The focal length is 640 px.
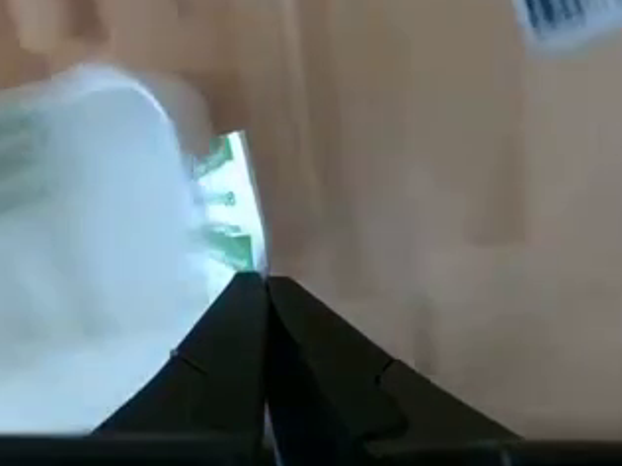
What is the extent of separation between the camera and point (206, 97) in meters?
0.286

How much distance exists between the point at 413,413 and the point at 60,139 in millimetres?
272

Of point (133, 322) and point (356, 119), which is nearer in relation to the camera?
point (356, 119)

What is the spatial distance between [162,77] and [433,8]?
0.120 metres

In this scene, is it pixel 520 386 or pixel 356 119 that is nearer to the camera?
pixel 356 119

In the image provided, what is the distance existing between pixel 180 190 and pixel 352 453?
0.247 m

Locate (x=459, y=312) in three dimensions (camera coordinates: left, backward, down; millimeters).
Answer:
(-67, -311, 37)

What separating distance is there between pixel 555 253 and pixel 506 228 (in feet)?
0.079

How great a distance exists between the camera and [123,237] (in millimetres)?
308

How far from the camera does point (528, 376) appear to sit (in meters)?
0.320

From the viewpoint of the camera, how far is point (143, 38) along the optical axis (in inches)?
10.96

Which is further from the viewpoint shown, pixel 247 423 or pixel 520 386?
pixel 520 386

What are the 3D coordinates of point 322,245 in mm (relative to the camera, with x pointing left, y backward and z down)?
(-4, -306, 6)

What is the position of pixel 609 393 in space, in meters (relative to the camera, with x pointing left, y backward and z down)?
(-0.134, -0.319, 0.073)

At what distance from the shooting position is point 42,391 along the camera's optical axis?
0.310 meters

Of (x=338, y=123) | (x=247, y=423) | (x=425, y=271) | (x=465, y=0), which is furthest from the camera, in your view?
(x=425, y=271)

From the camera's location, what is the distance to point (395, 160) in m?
0.290

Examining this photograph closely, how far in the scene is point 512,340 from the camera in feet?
1.030

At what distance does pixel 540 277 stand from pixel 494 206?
3.9 centimetres

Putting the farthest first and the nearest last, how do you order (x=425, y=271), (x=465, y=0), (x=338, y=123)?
(x=425, y=271)
(x=338, y=123)
(x=465, y=0)

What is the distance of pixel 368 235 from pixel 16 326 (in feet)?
0.630

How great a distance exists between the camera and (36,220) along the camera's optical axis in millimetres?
309

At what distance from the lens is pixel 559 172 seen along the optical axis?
0.286m
